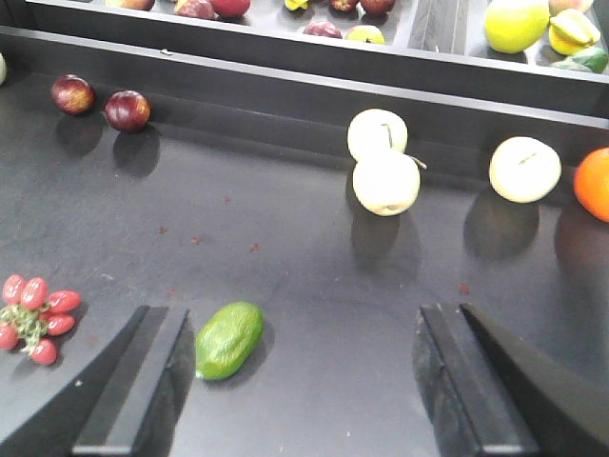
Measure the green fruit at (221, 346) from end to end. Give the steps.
Real size ≈ 8.5 cm
Endpoints: (198, 377), (253, 304)
Size in pixels = √((253 − 198)² + (377 − 304)²) = 91 px
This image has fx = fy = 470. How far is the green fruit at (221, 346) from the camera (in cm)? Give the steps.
Depth = focal length × real size ÷ size in pixels = 470 × 8.5 ÷ 91 = 43.9 cm
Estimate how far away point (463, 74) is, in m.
0.761
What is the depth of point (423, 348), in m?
0.104
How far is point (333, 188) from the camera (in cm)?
65.8
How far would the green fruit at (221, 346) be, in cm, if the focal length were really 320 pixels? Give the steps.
Depth = focal length × real size ÷ size in pixels = 320 × 8.5 ÷ 91 = 29.9 cm
